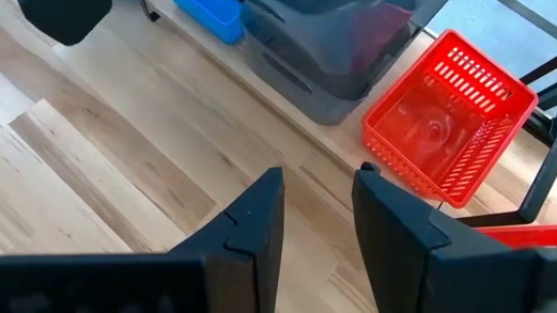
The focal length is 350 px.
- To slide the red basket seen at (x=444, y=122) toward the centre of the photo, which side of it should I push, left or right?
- Right
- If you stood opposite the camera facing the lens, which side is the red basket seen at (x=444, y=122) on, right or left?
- Left
